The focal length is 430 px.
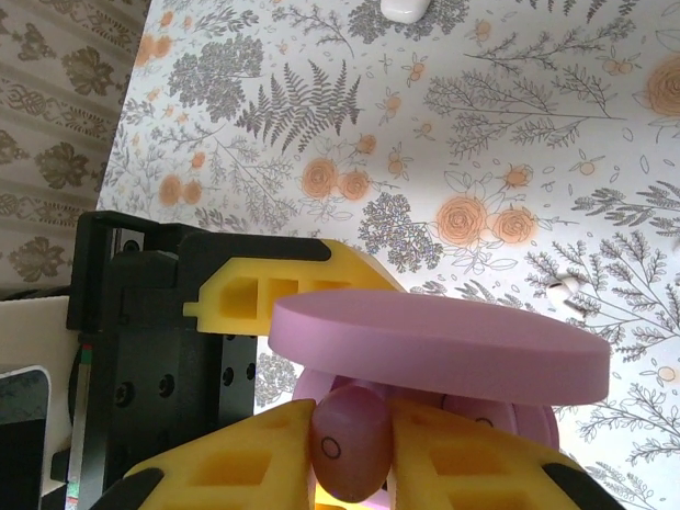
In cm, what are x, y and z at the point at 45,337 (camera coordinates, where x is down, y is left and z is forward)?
(2.1, 7.6, 11.0)

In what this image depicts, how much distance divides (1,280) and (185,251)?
0.650m

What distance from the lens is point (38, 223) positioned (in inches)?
24.25

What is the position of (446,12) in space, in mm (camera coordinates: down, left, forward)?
(-215, -95, 376)

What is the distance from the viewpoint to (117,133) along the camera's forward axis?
598 millimetres

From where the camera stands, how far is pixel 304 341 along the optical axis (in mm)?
67

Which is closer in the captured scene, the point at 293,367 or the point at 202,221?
the point at 293,367

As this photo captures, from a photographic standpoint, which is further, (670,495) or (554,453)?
(670,495)

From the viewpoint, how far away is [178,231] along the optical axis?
14.0cm

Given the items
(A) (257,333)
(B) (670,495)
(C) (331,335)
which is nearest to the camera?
(C) (331,335)

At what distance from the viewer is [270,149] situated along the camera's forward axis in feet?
1.503

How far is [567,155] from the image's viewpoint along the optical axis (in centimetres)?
31.6

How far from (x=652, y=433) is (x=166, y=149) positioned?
0.560 m

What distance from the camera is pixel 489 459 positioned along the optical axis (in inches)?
2.69

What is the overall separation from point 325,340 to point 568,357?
35 mm

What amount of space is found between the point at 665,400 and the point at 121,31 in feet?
2.575

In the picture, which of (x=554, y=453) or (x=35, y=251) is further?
(x=35, y=251)

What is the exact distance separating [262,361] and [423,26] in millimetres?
354

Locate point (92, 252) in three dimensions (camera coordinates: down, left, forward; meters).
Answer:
(-0.001, 0.070, 0.120)

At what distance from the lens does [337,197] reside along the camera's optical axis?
1.348 ft

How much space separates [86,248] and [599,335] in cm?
31.2

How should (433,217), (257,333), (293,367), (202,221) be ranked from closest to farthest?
1. (257,333)
2. (433,217)
3. (293,367)
4. (202,221)

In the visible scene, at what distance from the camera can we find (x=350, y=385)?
0.089 metres
